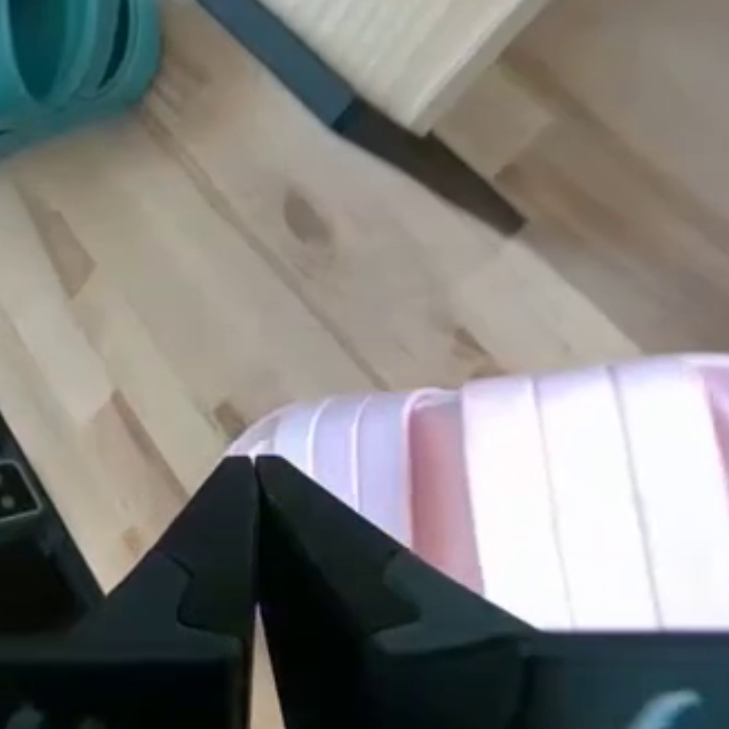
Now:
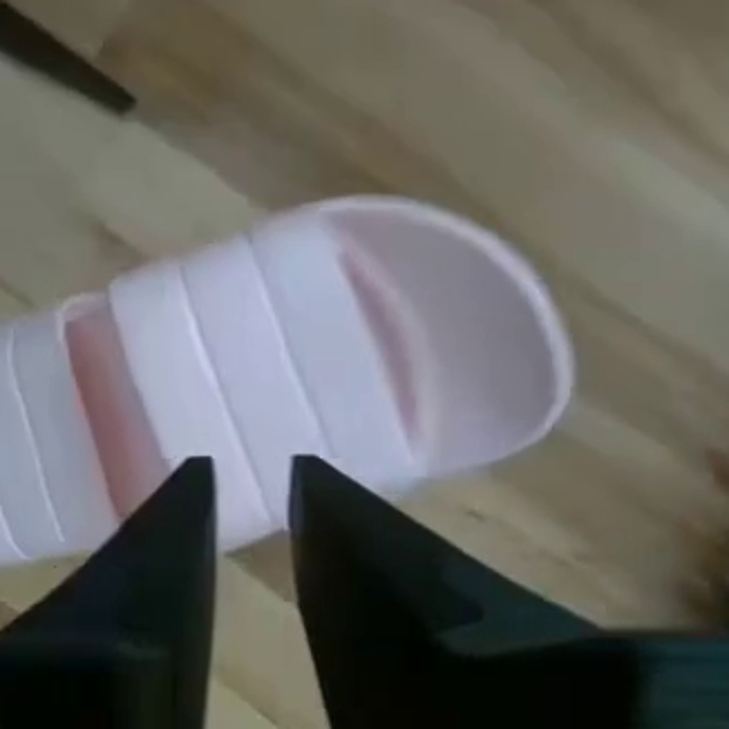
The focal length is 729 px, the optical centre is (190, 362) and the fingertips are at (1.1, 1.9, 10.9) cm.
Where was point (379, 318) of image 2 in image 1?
out of view
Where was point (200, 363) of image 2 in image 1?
[535, 477]
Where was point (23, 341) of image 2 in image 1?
[370, 414]
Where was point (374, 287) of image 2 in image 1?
out of view
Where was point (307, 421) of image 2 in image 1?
[637, 560]
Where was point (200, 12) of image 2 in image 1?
[610, 149]
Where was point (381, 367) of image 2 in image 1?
out of view
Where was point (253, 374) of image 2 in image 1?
[588, 502]
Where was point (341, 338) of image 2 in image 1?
[694, 493]
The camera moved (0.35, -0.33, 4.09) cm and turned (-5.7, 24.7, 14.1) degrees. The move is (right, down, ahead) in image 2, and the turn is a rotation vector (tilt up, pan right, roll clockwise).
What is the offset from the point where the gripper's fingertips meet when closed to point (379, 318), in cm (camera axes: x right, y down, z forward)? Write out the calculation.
Same point in image 1: out of view, so can't triangulate
Depth by eye ≈ 24.7 cm
Right of the camera = (x - centre x) * depth / focal length = (379 - 190) * 24.7 / 729 = 6.4 cm
Down from the camera = (y - centre y) * depth / focal length = (318 - 362) * 24.7 / 729 = -1.5 cm
Offset = (right, down, depth) - fingertips = (6.4, -1.5, 24.7) - (1.1, 1.9, 10.9) = (5.3, -3.4, 13.8) cm
Between the fingers? no
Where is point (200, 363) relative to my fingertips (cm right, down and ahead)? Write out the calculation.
Same point in image 1: (535, 477)
Lens distortion: small
Without the rotation = (535, 477) rotated by (5.7, -24.7, -14.1) degrees = (206, 354)
Shift in y = 354 - 363 = -9 px, too small to triangulate
Depth by eye ≈ 22.0 cm
Right of the camera = (x - centre x) * depth / focal length = (200 - 190) * 22.0 / 729 = 0.3 cm
Down from the camera = (y - centre y) * depth / focal length = (363 - 362) * 22.0 / 729 = 0.0 cm
Offset = (right, down, depth) - fingertips = (0.3, 0.0, 22.0) - (1.1, 1.9, 10.9) = (-0.8, -1.9, 11.1) cm
Between the fingers? no
